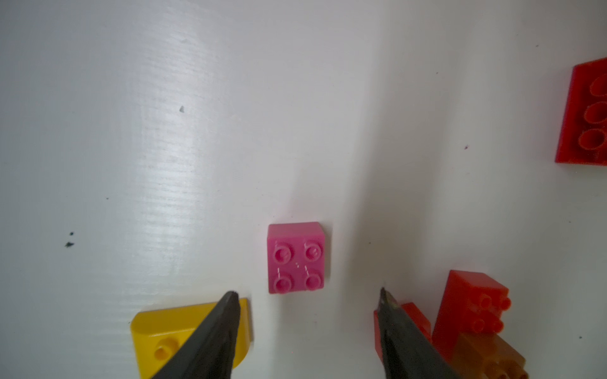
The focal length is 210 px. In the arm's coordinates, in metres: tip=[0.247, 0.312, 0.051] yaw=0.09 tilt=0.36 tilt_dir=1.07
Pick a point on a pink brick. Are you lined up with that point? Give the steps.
Pink brick: pixel (296, 258)
Going straight down, the gripper lands at: (299, 282)
Offset right in the image ≈ -0.002 m
Offset up in the image ≈ 0.013 m
Image right, in the arm's axes = (cos(yaw), sin(yaw)) = (cos(0.09), sin(0.09)) = (0.996, 0.090)
Image up, in the arm's axes = (-sin(yaw), cos(yaw)) = (-0.090, 0.996)
Move = offset right * image right + offset up * image up = -0.002 * (0.996, 0.090) + 0.013 * (-0.090, 0.996) = (-0.003, 0.013) m
Goal = tip + move = (0.247, 0.312) + (-0.003, 0.013) = (0.244, 0.325) m
Distance to move = sqrt((-0.003)^2 + 0.013^2) = 0.013 m
Lined up (within 0.02 m)? 0.013 < 0.02, so yes
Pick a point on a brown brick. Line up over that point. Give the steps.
Brown brick: pixel (486, 357)
Going straight down, the gripper lands at: (299, 282)
Offset right in the image ≈ 0.110 m
Offset up in the image ≈ -0.049 m
Image right, in the arm's axes = (cos(yaw), sin(yaw)) = (cos(0.09), sin(0.09)) = (0.996, 0.090)
Image up, in the arm's axes = (-sin(yaw), cos(yaw)) = (-0.090, 0.996)
Move = offset right * image right + offset up * image up = 0.110 * (0.996, 0.090) + (-0.049) * (-0.090, 0.996) = (0.114, -0.039) m
Goal = tip + move = (0.247, 0.312) + (0.114, -0.039) = (0.361, 0.273) m
Distance to move = sqrt(0.114^2 + (-0.039)^2) = 0.120 m
Lined up before moving (within 0.02 m)? 0.120 >= 0.02, so no
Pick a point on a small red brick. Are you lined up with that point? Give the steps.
Small red brick: pixel (473, 305)
Going straight down, the gripper lands at: (299, 282)
Offset right in the image ≈ 0.116 m
Offset up in the image ≈ -0.029 m
Image right, in the arm's axes = (cos(yaw), sin(yaw)) = (cos(0.09), sin(0.09)) = (0.996, 0.090)
Image up, in the arm's axes = (-sin(yaw), cos(yaw)) = (-0.090, 0.996)
Move = offset right * image right + offset up * image up = 0.116 * (0.996, 0.090) + (-0.029) * (-0.090, 0.996) = (0.118, -0.018) m
Goal = tip + move = (0.247, 0.312) + (0.118, -0.018) = (0.365, 0.294) m
Distance to move = sqrt(0.118^2 + (-0.018)^2) = 0.119 m
Lined up (within 0.02 m)? 0.119 >= 0.02, so no
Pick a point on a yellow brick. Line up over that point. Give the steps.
Yellow brick: pixel (157, 335)
Going straight down, the gripper lands at: (299, 282)
Offset right in the image ≈ -0.074 m
Offset up in the image ≈ -0.023 m
Image right, in the arm's axes = (cos(yaw), sin(yaw)) = (cos(0.09), sin(0.09)) = (0.996, 0.090)
Image up, in the arm's axes = (-sin(yaw), cos(yaw)) = (-0.090, 0.996)
Move = offset right * image right + offset up * image up = -0.074 * (0.996, 0.090) + (-0.023) * (-0.090, 0.996) = (-0.072, -0.030) m
Goal = tip + move = (0.247, 0.312) + (-0.072, -0.030) = (0.175, 0.282) m
Distance to move = sqrt((-0.072)^2 + (-0.030)^2) = 0.078 m
Lined up before moving (within 0.02 m)? 0.078 >= 0.02, so no
